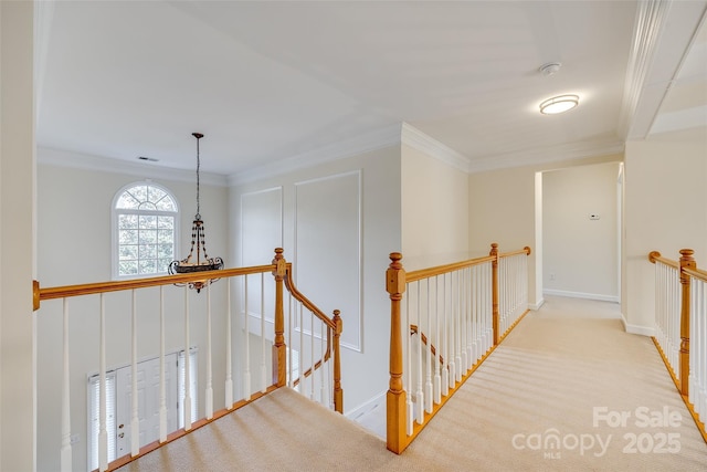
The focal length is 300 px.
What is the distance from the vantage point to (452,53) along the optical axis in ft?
6.72

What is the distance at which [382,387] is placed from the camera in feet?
11.3

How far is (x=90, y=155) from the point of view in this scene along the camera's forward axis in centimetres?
444

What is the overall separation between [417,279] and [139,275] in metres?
5.20

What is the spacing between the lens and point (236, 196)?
19.8ft

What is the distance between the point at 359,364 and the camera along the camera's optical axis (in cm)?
371

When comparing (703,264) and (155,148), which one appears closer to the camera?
(703,264)

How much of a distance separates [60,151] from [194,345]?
3698 mm

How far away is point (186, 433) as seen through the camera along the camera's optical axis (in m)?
1.77

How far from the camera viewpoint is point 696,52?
6.39 feet

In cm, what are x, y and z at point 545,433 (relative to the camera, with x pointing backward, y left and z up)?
(-178, -115, -119)

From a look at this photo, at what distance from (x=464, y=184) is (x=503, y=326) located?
237 centimetres

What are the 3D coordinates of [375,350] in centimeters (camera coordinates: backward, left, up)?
(-356, -26, -138)

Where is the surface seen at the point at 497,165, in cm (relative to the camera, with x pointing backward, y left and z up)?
(-466, -226, 111)

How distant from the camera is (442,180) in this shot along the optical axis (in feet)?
13.9

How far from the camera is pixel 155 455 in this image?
5.22ft

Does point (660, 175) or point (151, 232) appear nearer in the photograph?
point (660, 175)

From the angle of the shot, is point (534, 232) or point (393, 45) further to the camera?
point (534, 232)

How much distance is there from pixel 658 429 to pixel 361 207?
305cm

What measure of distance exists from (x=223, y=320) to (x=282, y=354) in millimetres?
4187

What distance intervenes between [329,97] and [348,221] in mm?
1651

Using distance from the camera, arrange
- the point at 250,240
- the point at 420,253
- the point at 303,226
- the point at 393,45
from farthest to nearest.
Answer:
1. the point at 250,240
2. the point at 303,226
3. the point at 420,253
4. the point at 393,45

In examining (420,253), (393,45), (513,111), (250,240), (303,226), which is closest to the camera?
(393,45)
